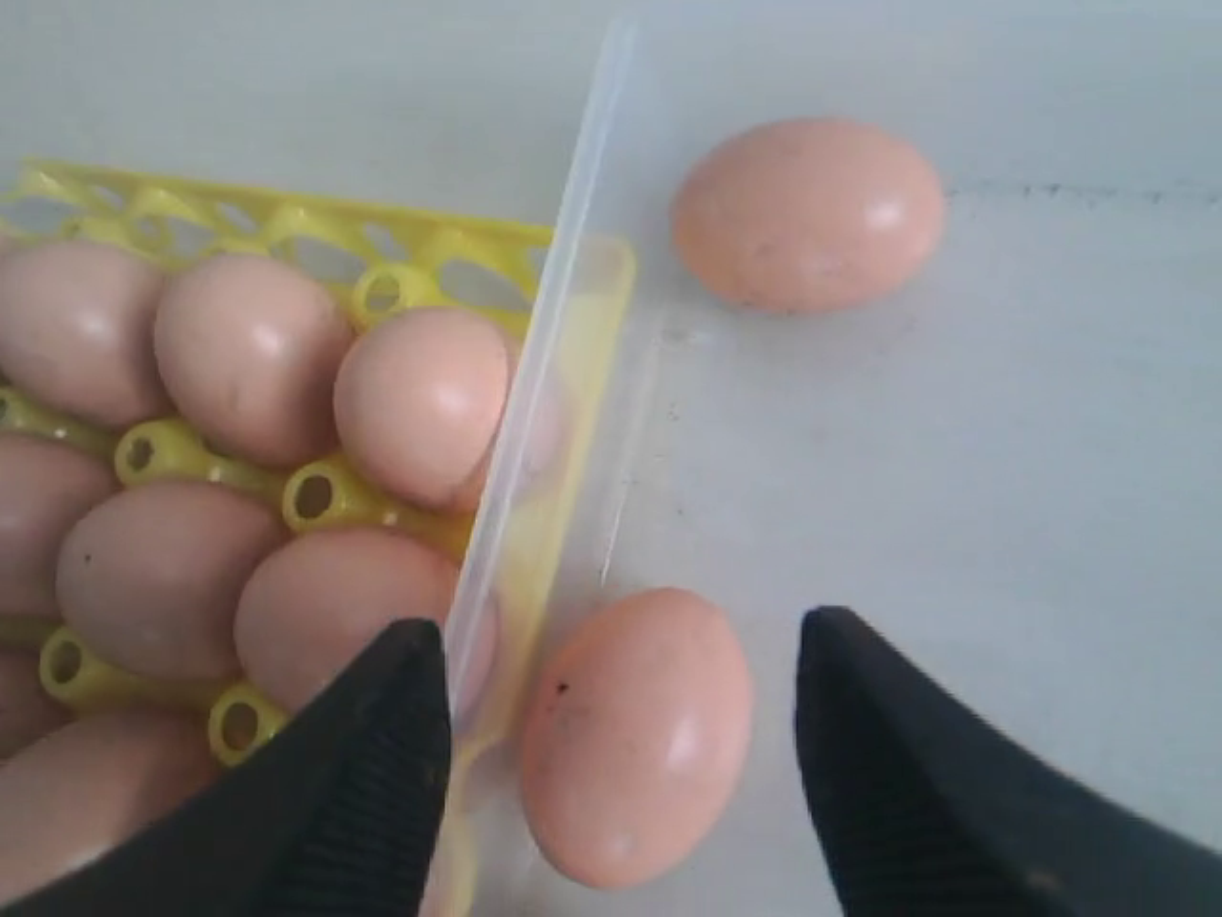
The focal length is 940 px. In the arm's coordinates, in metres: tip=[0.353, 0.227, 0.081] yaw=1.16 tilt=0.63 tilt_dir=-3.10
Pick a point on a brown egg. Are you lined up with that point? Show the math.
Brown egg: at (159, 564)
Going straight down, the gripper lands at: (706, 661)
Gap right in the picture ≈ -0.097 m
Gap up in the picture ≈ 0.017 m
Picture right, in the arm's axes = (cos(yaw), sin(yaw)) = (cos(1.16), sin(1.16)) = (0.399, 0.917)
Picture up, in the arm's axes = (-sin(yaw), cos(yaw)) = (-0.917, 0.399)
Move = gap right × picture right + gap up × picture up = -0.097 × (0.399, 0.917) + 0.017 × (-0.917, 0.399) = (-0.054, -0.082) m
Goal = tip + move = (0.353, 0.227) + (-0.054, -0.082) = (0.299, 0.145) m
Length of the move = √((-0.054)² + (-0.082)²) = 0.098 m
Lined up (within 0.02 m)? 0.098 ≥ 0.02, so no
